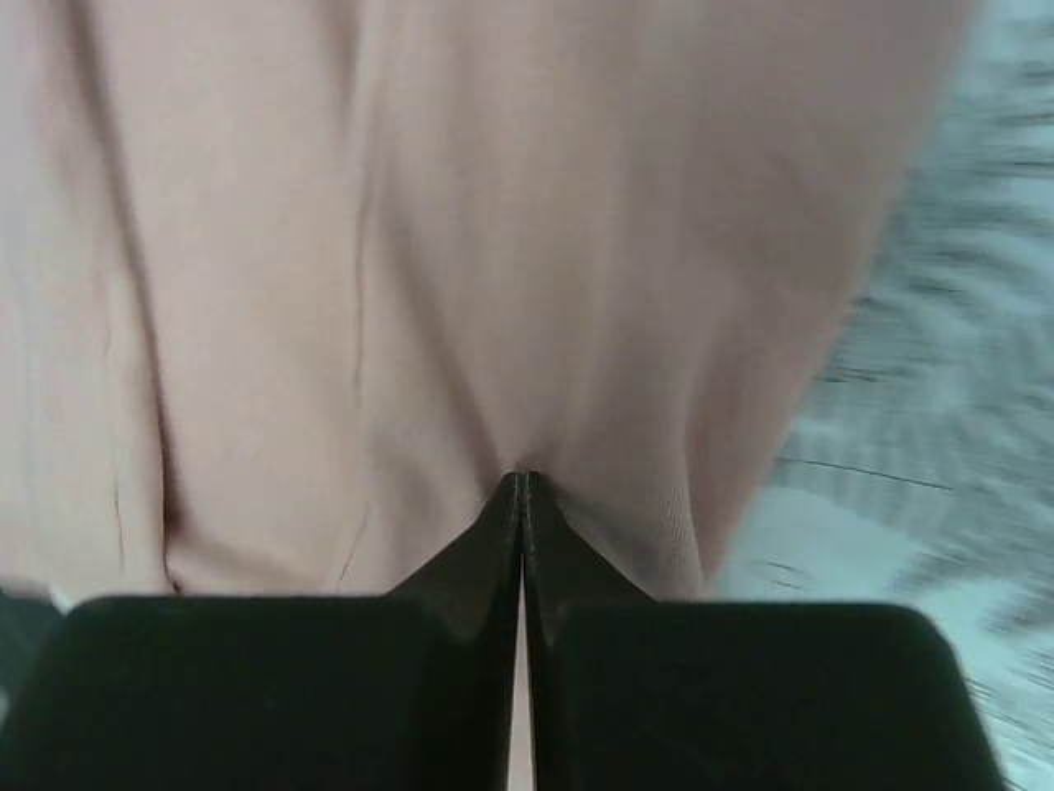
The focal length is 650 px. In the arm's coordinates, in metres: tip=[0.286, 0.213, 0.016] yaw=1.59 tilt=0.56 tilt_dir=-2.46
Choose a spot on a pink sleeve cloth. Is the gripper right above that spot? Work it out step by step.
Pink sleeve cloth: pixel (349, 259)
Going straight down, the gripper lands at: (524, 481)
Error right in the picture ~ -0.043 m
Error up in the picture ~ 0.048 m
Picture right, in the arm's axes = (cos(yaw), sin(yaw)) = (cos(1.59), sin(1.59)) = (-0.019, 1.000)
Picture up, in the arm's axes = (-sin(yaw), cos(yaw)) = (-1.000, -0.019)
Move = error right * picture right + error up * picture up = -0.043 * (-0.019, 1.000) + 0.048 * (-1.000, -0.019) = (-0.047, -0.044) m
Target = tip + move = (0.286, 0.213) + (-0.047, -0.044) = (0.239, 0.169) m
Distance to move = sqrt((-0.047)**2 + (-0.044)**2) = 0.064 m
Lined up (within 0.02 m)? 0.064 >= 0.02, so no
